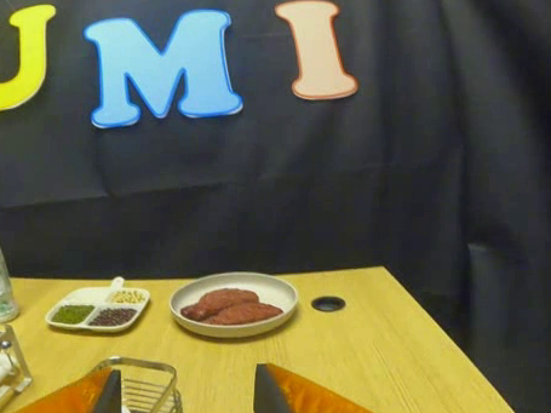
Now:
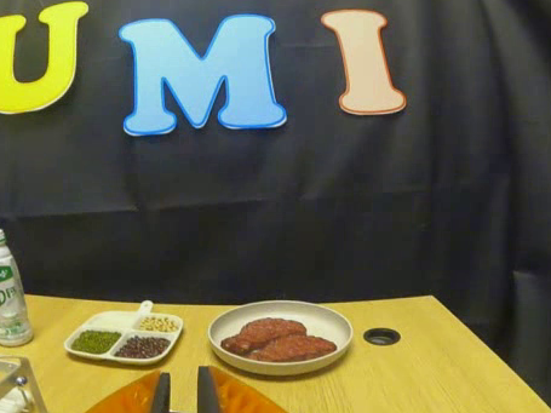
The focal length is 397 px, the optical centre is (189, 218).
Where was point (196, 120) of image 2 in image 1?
[158, 111]
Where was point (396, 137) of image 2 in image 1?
[349, 119]
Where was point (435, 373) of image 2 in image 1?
[372, 336]
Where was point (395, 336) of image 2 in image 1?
[341, 303]
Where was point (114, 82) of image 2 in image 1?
[82, 79]
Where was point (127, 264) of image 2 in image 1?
[102, 246]
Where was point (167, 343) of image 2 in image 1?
[134, 312]
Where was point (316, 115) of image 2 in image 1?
[271, 102]
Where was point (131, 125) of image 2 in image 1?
[98, 118]
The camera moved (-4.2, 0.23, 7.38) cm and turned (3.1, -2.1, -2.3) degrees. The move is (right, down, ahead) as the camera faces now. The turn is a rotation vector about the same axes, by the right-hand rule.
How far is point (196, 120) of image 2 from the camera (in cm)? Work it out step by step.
Same point in image 1: (158, 111)
Lens distortion: too large to triangulate
Depth ≈ 78.0 cm
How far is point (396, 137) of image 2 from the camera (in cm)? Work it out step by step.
Same point in image 1: (349, 119)
Lens distortion: too large to triangulate
Depth ≈ 75.1 cm
